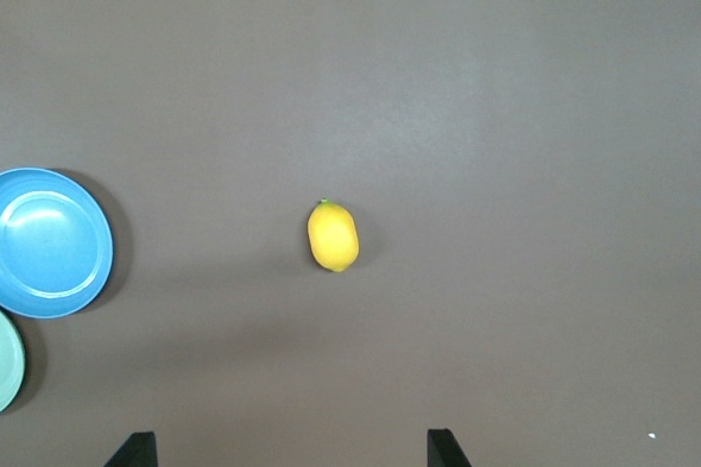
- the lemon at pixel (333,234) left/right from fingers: Right 2.6 cm
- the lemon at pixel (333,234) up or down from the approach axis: Up
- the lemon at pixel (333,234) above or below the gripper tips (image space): Above
